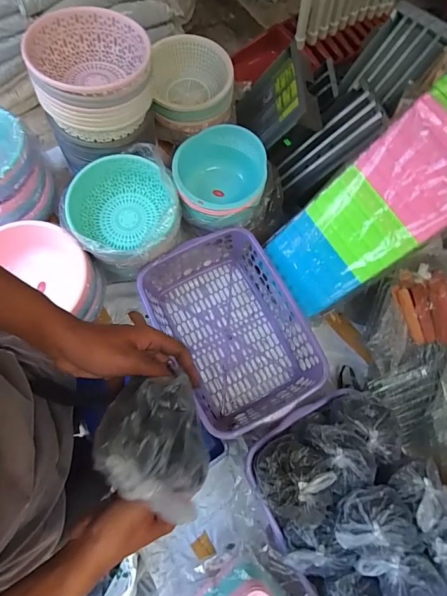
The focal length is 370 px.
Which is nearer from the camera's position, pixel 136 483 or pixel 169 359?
pixel 136 483

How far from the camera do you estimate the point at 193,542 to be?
0.851m

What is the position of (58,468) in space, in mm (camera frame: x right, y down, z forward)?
(-227, 234, 513)

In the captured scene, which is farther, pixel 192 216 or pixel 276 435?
pixel 192 216

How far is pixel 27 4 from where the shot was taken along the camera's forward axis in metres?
1.253

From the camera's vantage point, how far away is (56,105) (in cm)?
75.4

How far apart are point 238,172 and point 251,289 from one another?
308mm

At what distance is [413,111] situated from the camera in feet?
2.184

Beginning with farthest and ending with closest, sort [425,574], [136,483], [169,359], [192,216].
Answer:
[192,216]
[425,574]
[169,359]
[136,483]

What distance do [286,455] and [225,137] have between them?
740 mm

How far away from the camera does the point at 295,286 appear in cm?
92.6

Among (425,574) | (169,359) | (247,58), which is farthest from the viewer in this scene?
(247,58)

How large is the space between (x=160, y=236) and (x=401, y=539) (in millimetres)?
730

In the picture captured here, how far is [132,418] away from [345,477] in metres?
0.523

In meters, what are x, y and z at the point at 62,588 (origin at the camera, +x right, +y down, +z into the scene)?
(-0.145, 0.261, 0.336)

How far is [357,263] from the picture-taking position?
0.808m

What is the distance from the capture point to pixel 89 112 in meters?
0.760

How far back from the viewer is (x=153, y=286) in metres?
0.983

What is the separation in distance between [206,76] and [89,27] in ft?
1.058

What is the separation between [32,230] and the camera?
2.762 ft

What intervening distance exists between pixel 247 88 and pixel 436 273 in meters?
0.700

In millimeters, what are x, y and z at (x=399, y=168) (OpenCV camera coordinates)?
(338, -250, 718)

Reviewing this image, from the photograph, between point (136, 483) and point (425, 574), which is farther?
point (425, 574)
